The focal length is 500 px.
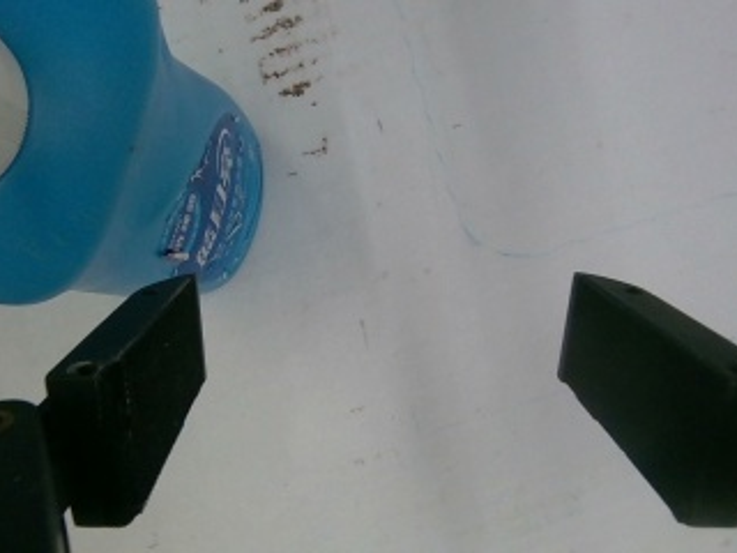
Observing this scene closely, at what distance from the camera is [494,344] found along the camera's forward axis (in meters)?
0.261

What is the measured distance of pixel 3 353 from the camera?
247mm

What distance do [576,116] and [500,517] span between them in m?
0.210

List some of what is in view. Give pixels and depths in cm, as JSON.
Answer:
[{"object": "blue bottle", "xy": [111, 173], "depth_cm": 9.7}]

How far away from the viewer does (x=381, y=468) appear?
0.847 ft

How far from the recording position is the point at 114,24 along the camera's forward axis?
0.096 meters

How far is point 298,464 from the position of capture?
0.840 feet

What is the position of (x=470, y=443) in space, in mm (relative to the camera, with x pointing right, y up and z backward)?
(52, -86, -261)

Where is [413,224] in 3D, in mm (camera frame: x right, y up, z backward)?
(22, 26, -259)

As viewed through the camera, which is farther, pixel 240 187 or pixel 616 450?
pixel 616 450

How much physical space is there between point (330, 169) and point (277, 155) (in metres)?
0.028

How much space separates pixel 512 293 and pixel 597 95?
110 mm

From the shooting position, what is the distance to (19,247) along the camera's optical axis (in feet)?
0.300

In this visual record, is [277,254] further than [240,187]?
Yes

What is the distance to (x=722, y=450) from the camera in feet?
0.231

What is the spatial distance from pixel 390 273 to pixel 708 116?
18.1 cm

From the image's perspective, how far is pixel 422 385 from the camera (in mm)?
259

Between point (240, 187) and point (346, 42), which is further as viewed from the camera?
point (346, 42)
